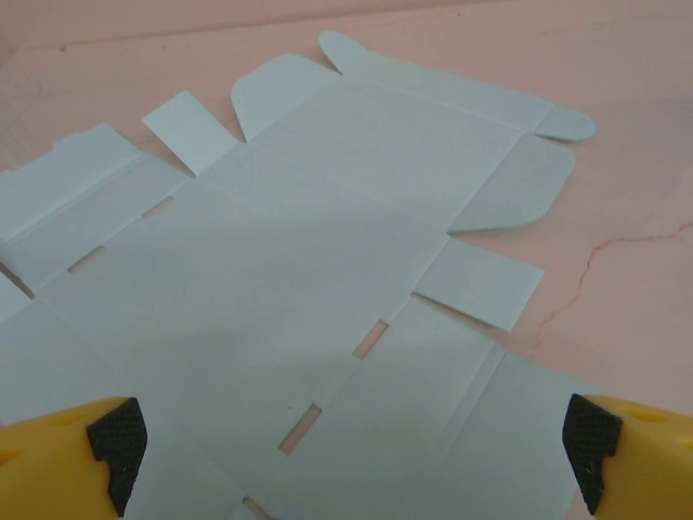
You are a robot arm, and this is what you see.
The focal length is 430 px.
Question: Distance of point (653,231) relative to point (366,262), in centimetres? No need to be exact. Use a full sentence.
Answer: Going straight from point (366,262) to point (653,231) covers 14 cm.

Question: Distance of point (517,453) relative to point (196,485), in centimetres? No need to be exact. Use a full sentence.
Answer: Going straight from point (196,485) to point (517,453) covers 11 cm.

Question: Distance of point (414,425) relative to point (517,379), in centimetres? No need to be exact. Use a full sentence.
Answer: Going straight from point (517,379) to point (414,425) covers 4 cm.

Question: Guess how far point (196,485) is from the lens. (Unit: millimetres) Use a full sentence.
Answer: From the lens, point (196,485) is about 145 mm away.

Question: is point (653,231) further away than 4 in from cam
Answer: yes

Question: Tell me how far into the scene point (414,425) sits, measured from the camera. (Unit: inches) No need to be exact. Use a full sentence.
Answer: Along the camera's viewing axis, point (414,425) is 6 in out.

